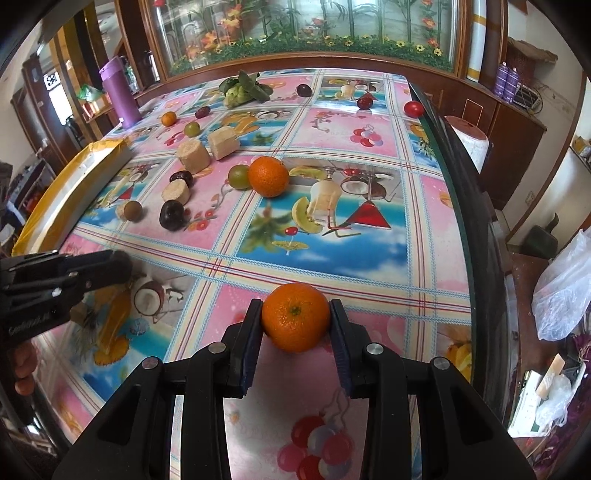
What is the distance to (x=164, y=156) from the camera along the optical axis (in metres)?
0.270

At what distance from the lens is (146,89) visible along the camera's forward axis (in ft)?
3.499

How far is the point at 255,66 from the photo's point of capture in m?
0.939

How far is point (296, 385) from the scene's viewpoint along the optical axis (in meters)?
0.109

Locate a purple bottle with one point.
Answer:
(118, 92)

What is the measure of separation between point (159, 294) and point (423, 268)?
0.638ft

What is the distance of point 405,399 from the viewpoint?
5.0 centimetres

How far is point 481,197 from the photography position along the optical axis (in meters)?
0.163

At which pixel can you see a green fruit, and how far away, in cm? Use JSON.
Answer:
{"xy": [239, 177], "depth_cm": 19.1}

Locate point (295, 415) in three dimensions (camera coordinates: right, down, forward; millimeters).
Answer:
(1, 91, 98)

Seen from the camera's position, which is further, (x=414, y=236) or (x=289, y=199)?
(x=289, y=199)

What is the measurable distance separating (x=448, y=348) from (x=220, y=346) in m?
0.130

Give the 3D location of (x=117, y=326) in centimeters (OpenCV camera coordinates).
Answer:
(-14.1, 6.4, 13.3)

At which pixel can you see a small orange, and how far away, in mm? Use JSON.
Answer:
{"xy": [296, 323], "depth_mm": 98}

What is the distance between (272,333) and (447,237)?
15.1cm

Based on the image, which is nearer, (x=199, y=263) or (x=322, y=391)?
(x=322, y=391)

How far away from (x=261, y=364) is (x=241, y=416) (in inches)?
1.37

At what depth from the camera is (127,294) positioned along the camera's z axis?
150 mm

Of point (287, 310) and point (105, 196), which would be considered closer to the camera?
point (287, 310)

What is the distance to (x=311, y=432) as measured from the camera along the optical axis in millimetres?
91
